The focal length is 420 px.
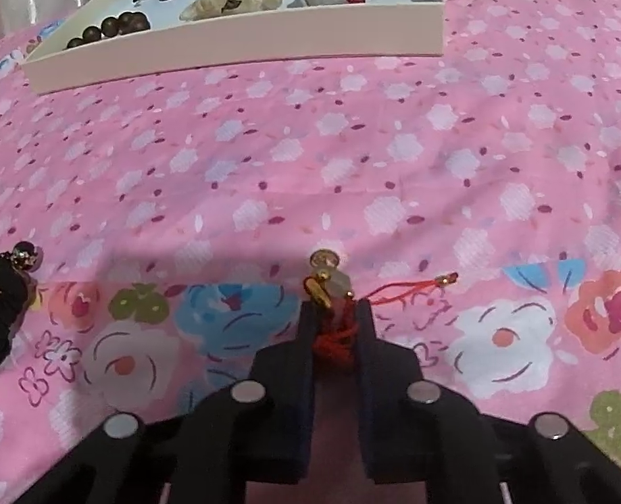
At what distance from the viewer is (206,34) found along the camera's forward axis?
0.749ft

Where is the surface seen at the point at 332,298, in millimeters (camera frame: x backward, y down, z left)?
(-123, 14, -6)

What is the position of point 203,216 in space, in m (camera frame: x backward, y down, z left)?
(-0.169, -0.014, 0.045)

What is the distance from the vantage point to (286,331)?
134 mm

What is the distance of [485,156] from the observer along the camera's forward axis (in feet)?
0.54

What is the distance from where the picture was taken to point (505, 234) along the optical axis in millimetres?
140

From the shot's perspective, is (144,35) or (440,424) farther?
(144,35)

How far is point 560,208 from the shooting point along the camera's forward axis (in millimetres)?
142

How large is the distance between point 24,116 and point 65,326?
0.767 ft

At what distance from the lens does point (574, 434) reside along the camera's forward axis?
58mm

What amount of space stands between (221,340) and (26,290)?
0.09 m

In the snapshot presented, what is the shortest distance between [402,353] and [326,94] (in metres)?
0.16

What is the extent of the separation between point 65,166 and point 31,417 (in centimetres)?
15.0

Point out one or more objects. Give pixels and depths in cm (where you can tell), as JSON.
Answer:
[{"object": "red string bracelet", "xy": [332, 293]}, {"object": "white tray", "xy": [237, 54], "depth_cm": 23.9}]

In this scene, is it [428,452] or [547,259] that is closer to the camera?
[428,452]

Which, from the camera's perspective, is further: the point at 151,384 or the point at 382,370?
the point at 151,384

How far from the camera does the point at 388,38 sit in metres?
0.21

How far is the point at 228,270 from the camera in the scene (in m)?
0.15
